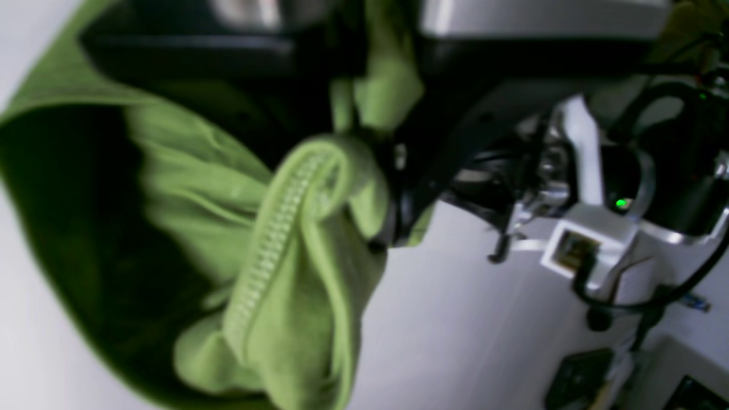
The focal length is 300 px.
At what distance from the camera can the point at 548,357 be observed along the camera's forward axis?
584 mm

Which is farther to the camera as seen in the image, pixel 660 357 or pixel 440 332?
pixel 660 357

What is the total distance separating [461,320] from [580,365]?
0.536 meters

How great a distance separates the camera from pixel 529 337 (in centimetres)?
51.0

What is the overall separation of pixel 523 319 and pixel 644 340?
1.016 metres

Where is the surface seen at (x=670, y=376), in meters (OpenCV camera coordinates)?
(1.155, 0.648, 1.121)

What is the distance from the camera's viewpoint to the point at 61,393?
17.7 cm

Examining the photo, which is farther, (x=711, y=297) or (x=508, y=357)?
(x=711, y=297)

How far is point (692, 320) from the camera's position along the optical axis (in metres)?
1.120

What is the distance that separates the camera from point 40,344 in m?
0.165

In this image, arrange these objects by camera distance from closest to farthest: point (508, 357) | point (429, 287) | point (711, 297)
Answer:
point (429, 287) < point (508, 357) < point (711, 297)

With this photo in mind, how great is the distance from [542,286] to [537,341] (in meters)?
0.124

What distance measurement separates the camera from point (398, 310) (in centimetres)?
31.2

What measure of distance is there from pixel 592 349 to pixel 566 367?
0.434ft

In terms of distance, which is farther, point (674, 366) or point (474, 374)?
point (674, 366)

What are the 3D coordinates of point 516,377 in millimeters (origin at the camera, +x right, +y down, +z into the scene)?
(258, 293, 525)

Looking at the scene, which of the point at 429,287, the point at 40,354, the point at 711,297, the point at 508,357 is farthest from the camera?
the point at 711,297

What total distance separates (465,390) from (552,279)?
0.729 feet

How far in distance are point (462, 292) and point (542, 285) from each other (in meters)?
0.201

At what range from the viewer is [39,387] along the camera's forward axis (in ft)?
0.554

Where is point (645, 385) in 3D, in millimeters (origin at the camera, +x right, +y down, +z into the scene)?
(1089, 697, 1163)

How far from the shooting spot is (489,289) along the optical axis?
40.0cm

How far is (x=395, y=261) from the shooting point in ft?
0.949
